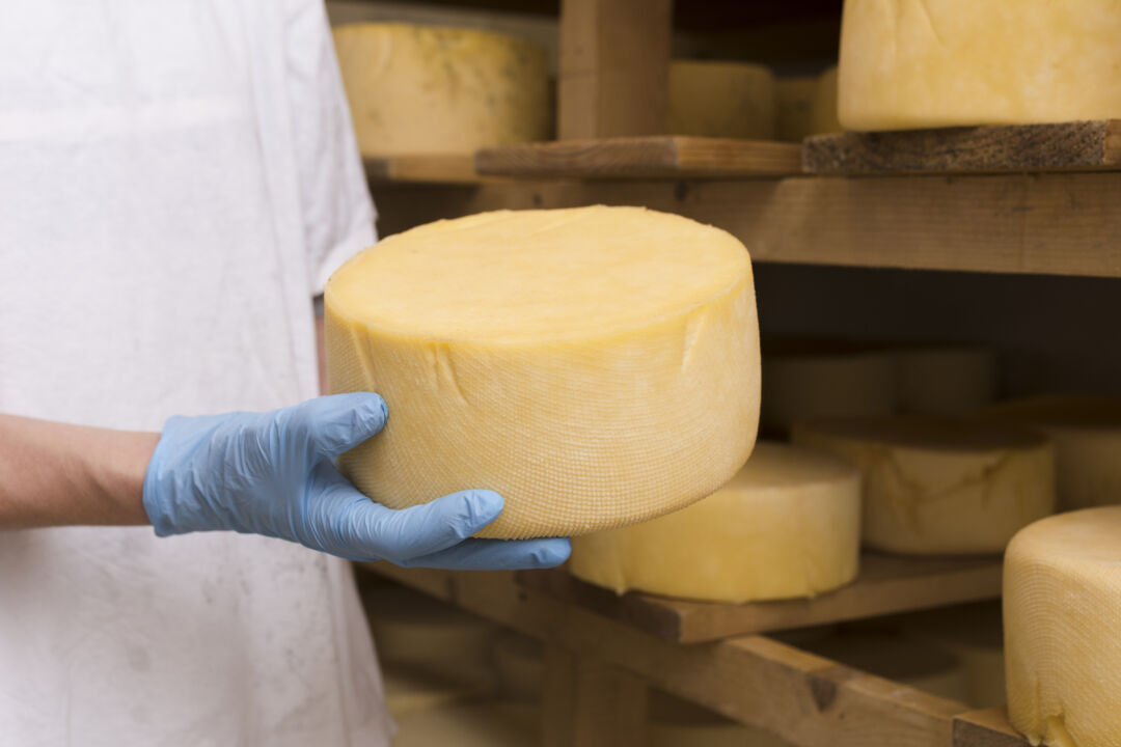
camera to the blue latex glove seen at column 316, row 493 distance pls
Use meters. 0.927 meters
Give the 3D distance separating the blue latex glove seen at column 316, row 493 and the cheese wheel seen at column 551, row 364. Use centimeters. 17.9 centimeters
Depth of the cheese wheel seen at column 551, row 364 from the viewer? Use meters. 0.817 meters
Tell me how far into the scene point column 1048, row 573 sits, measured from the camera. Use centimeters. 92.6 centimeters
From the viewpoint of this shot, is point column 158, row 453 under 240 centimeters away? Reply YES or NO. YES
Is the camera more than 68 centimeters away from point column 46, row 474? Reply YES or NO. YES
